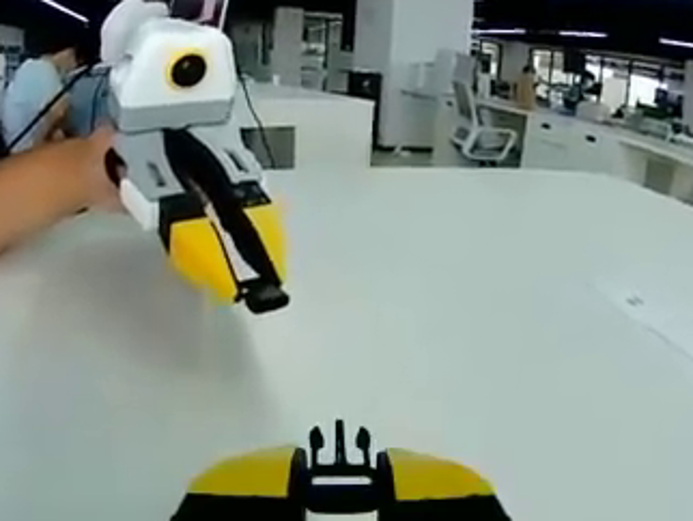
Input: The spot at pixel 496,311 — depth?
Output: 0.31 m
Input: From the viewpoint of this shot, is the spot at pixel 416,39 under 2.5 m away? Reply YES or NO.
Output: NO
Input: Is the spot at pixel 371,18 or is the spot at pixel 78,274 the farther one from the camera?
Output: the spot at pixel 371,18
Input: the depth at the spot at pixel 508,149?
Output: 3.10 m
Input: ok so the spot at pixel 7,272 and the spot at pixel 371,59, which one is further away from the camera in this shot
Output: the spot at pixel 371,59
